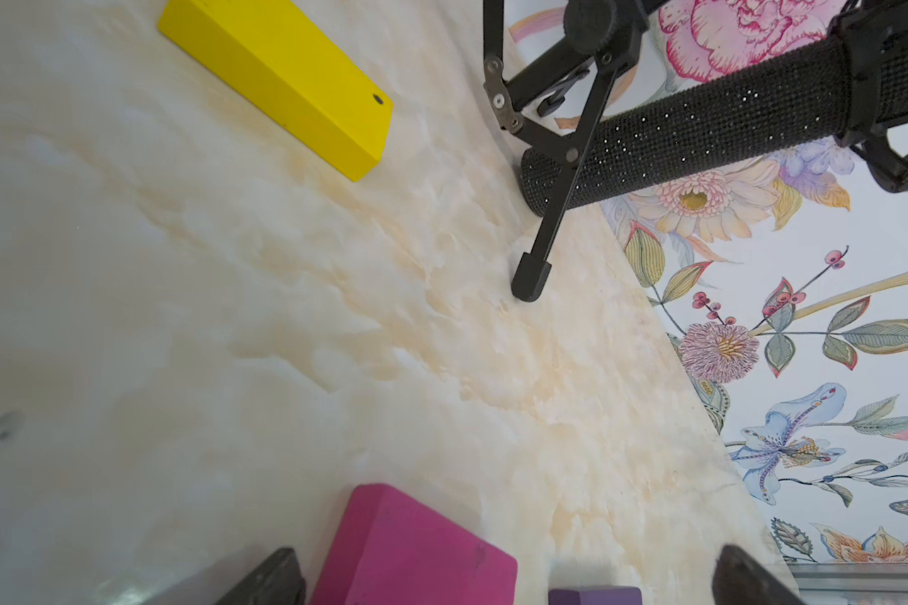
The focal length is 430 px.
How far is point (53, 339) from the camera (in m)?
0.079
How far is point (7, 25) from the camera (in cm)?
8.6
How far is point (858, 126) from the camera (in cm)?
18.0
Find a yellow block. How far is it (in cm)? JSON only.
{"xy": [232, 20], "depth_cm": 11.0}
